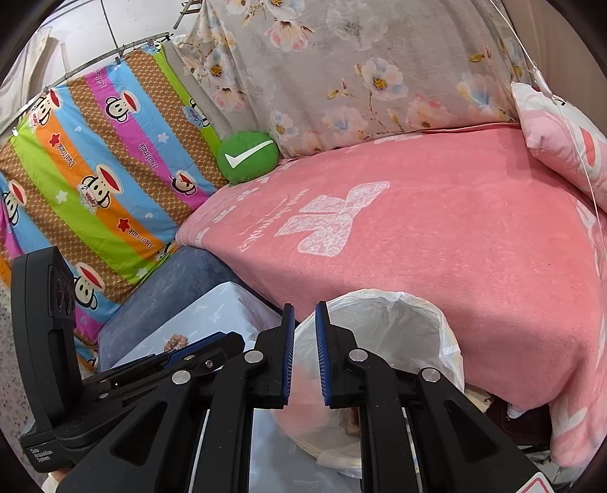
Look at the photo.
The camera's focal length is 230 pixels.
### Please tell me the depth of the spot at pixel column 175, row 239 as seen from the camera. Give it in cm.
111.8 centimetres

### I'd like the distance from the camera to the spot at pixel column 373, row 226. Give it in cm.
43.6 centimetres

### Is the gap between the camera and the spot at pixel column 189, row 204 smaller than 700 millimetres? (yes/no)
no

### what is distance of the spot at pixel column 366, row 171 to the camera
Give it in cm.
63.8 centimetres

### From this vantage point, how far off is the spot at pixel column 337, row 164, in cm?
78.5 centimetres

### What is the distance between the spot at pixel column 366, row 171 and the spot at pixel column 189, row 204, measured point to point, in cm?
93.6 centimetres

